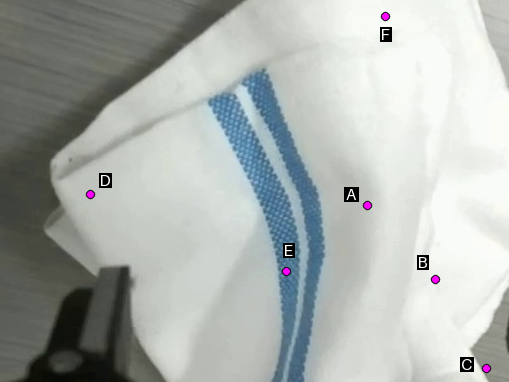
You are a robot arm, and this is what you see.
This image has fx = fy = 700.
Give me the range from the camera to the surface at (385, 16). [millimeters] roughly 228 mm
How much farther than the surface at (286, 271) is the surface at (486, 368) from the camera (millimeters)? roughly 76 mm
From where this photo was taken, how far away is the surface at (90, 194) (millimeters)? roughly 221 mm
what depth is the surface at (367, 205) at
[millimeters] roughly 221 mm
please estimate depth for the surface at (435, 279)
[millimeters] roughly 246 mm
